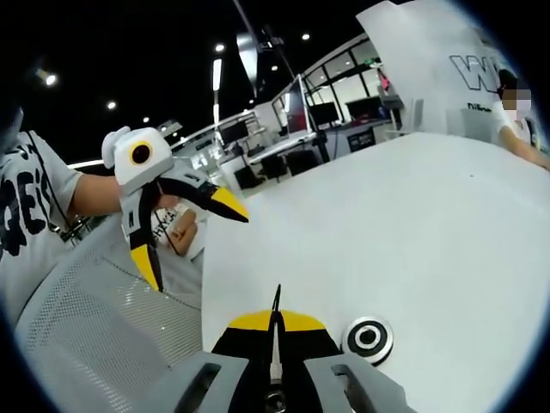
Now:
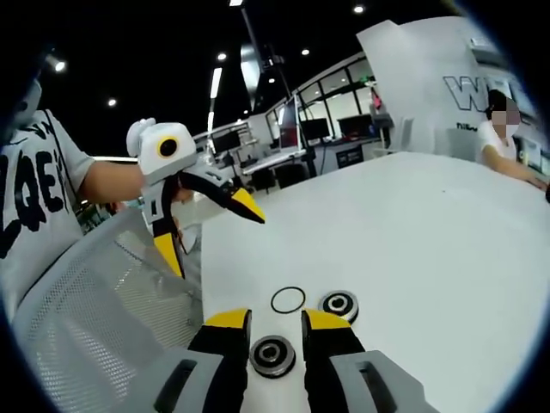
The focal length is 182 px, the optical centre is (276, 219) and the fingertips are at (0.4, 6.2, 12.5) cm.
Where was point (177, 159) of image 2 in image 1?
[152, 165]
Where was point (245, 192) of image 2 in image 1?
[227, 189]
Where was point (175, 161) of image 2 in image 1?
[150, 167]
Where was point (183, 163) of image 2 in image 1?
[159, 169]
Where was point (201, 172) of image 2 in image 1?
[179, 175]
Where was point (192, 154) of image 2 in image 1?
[168, 158]
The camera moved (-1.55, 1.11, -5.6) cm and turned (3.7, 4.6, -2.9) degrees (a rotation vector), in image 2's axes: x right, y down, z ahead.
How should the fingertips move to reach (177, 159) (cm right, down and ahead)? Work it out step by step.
In image 1: (152, 165)
Lens distortion: too large to triangulate
Estimated depth ≈ 19.3 cm
Right of the camera ≈ -12.3 cm
Down from the camera ≈ -7.4 cm
Offset = (right, down, depth) − fingertips = (-12.3, -7.4, 19.3) − (0.4, 6.2, 12.5) = (-12.7, -13.6, 6.8) cm
Between the fingers? no
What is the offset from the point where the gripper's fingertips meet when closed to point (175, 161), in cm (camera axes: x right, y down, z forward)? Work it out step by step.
In image 1: (150, 167)
Lens distortion: too large to triangulate
Estimated depth ≈ 19.2 cm
Right of the camera ≈ -12.5 cm
Down from the camera ≈ -7.1 cm
Offset = (right, down, depth) − fingertips = (-12.5, -7.1, 19.2) − (0.4, 6.2, 12.5) = (-12.9, -13.3, 6.7) cm
Between the fingers? no
